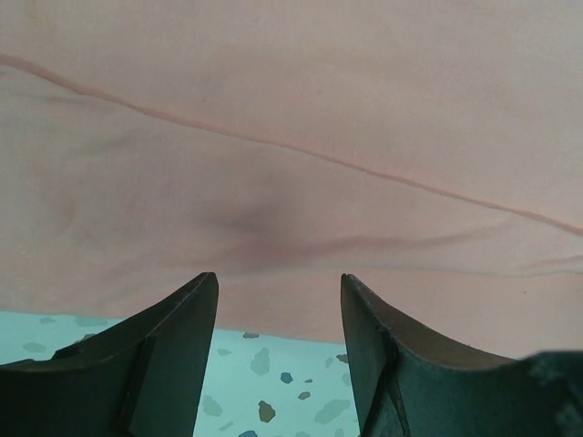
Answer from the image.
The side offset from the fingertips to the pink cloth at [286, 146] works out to 3 mm to the right.
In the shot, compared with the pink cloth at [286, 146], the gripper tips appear lower.
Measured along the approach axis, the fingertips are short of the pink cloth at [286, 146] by 73 mm.
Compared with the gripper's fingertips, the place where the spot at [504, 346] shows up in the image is lower.
